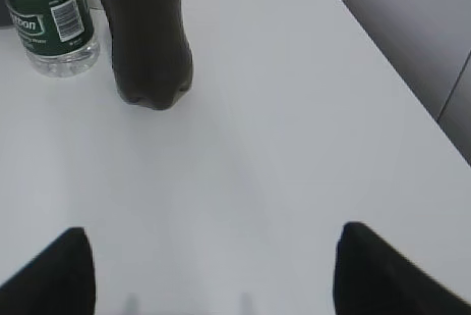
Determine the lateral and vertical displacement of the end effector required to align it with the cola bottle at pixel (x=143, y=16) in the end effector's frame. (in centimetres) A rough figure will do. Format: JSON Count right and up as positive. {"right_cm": -4, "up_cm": 3}
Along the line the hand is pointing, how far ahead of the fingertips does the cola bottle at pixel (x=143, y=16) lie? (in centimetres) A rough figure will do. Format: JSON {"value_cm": 22}
